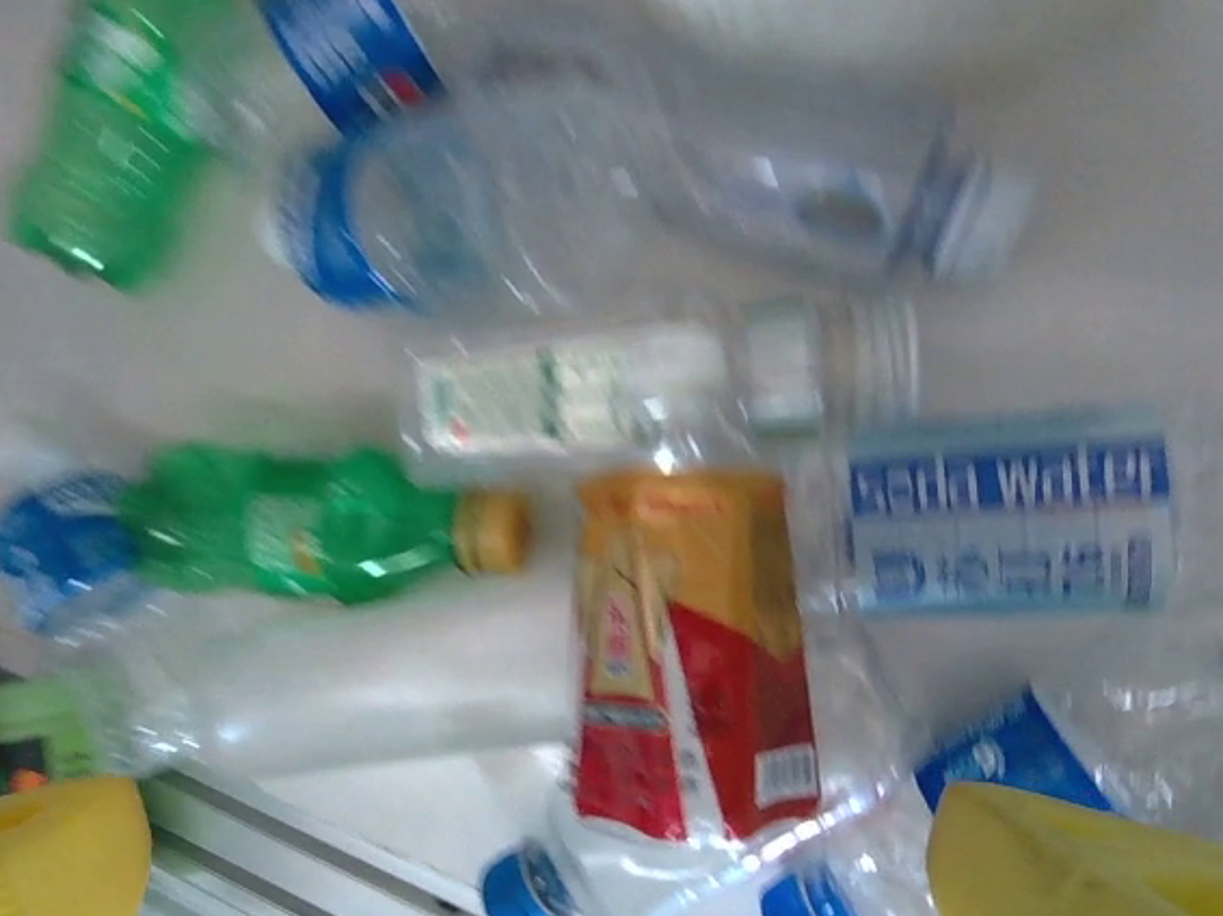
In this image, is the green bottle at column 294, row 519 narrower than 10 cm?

yes

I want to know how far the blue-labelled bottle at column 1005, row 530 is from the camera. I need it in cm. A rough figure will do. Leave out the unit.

23

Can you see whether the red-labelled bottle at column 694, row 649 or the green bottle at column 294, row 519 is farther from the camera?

green bottle

